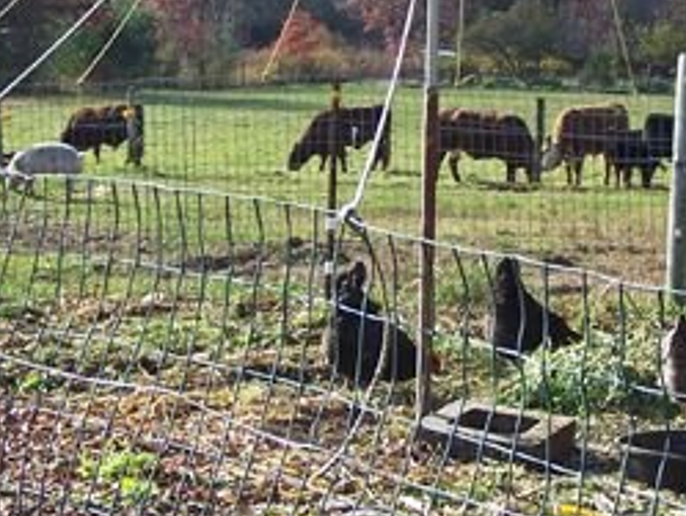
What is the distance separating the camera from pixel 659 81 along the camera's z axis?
3260 cm

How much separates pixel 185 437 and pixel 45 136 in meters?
18.7

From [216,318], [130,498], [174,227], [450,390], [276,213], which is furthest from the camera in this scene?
[276,213]

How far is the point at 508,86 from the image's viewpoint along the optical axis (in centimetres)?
3334

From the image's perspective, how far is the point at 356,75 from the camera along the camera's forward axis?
30552 millimetres

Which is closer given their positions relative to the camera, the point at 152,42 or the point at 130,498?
the point at 130,498

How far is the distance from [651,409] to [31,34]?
29.2 meters

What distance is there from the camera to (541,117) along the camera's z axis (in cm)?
1977

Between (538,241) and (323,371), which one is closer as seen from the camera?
(323,371)

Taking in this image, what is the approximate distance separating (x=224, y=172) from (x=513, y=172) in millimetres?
3910

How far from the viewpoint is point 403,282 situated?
34.0 feet

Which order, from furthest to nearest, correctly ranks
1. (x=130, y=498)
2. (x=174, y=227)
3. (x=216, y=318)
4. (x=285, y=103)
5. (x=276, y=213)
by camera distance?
(x=285, y=103) → (x=276, y=213) → (x=174, y=227) → (x=216, y=318) → (x=130, y=498)

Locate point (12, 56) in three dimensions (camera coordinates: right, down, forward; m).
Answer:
(-7.29, -4.46, 34.36)

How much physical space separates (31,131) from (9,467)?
66.8ft

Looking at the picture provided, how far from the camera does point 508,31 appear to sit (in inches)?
1113

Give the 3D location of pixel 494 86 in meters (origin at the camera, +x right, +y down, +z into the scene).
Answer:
(3.35, -3.78, 33.73)

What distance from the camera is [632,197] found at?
60.0 feet

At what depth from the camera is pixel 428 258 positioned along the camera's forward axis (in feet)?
14.4

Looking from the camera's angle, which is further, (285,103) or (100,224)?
(285,103)

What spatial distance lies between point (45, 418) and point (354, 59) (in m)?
25.4

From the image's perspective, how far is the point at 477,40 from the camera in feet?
88.0

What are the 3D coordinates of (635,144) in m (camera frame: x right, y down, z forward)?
(3.41, -1.32, 17.75)

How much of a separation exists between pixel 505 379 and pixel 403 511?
240 cm
